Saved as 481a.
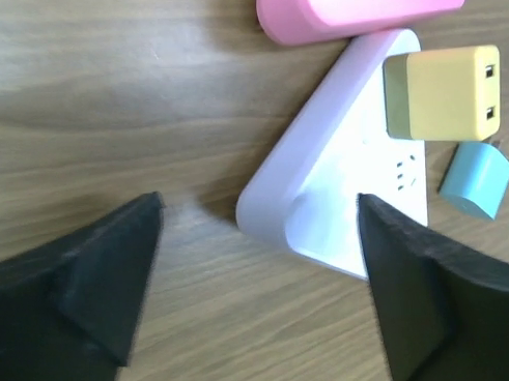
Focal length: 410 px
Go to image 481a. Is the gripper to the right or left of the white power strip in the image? Left.
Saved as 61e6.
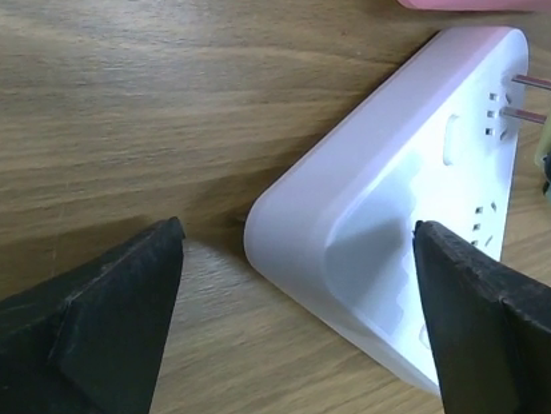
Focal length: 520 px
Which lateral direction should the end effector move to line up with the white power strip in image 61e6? Right.
